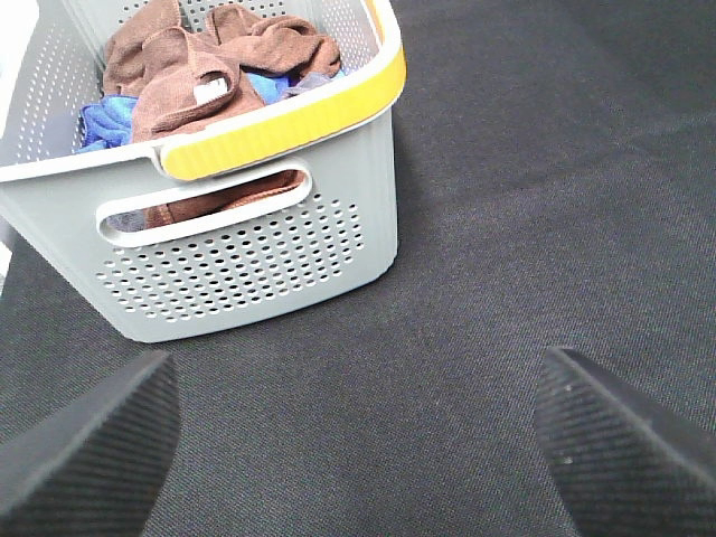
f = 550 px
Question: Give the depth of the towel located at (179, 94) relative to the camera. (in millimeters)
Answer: 469 mm

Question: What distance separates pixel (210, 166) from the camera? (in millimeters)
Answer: 283 mm

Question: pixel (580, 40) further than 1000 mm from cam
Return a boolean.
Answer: False

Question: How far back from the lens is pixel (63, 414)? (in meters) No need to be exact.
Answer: 0.09 m

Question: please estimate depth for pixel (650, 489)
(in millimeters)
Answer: 80 mm

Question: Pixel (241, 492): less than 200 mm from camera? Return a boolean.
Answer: False

